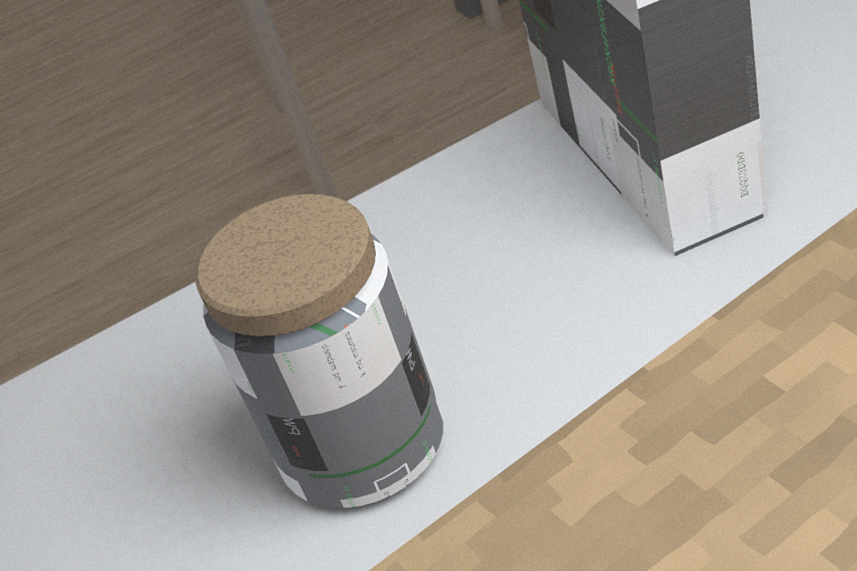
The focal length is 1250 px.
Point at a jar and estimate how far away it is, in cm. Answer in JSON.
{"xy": [321, 349], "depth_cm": 50.4}
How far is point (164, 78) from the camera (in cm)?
227.3
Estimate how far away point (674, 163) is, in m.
0.609
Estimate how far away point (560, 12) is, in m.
0.661
